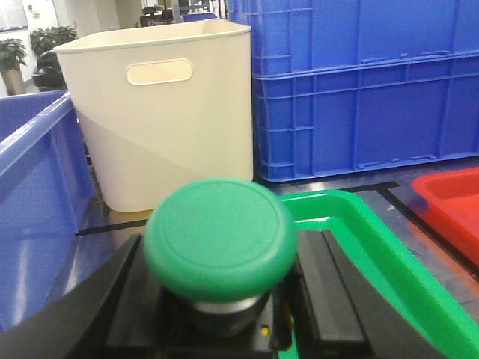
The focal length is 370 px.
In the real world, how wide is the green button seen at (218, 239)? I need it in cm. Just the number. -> 4
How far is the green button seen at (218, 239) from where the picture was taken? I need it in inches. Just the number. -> 3
